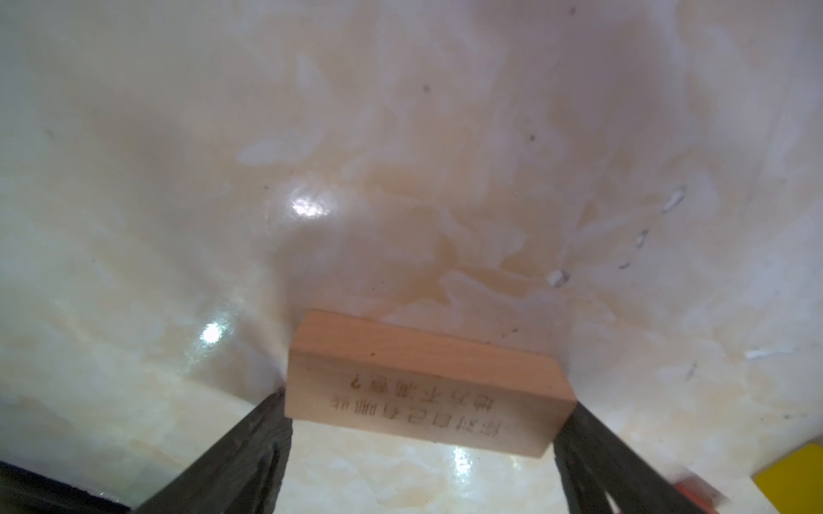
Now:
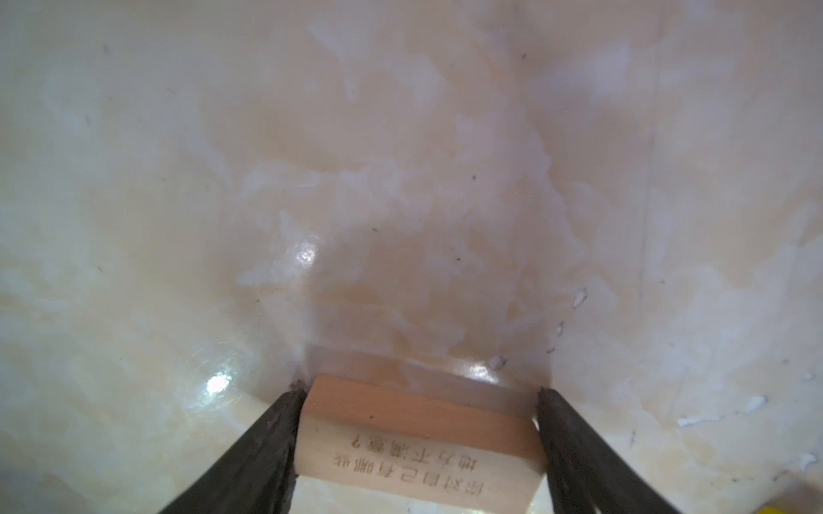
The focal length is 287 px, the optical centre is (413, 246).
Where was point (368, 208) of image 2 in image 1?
[421, 54]
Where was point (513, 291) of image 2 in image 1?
[594, 185]
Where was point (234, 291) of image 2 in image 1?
[235, 172]
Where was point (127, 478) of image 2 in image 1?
[118, 402]
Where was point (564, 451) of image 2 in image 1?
on the gripper
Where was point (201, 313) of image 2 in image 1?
[194, 203]
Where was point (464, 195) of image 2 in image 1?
[555, 38]
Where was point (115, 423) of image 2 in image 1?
[96, 340]
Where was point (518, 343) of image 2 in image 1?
[587, 255]
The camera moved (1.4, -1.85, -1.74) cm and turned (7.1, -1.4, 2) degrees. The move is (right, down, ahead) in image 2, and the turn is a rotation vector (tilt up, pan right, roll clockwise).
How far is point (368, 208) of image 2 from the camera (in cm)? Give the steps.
Match in image 1: (421, 54)
Lens distortion: small, but non-square pixels can throw off triangulation
Estimated depth: about 7.7 cm
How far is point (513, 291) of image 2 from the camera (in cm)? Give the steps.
Match in image 1: (594, 185)
Lens distortion: small
Corrected for the turn = (594, 185) rotated by (-7.1, 1.4, -2) degrees = (599, 214)
Parallax in x = 599 - 513 = 86 px
Pixels from centre = 599 - 413 = 186 px
Depth = (focal length * move right - pixels from centre * move ahead) / parallax = (287 * 1.4 - 186 * (-1.74)) / 86 = (401.8 - (-323.64)) / 86 = 725.44 / 86 = 8.4 cm
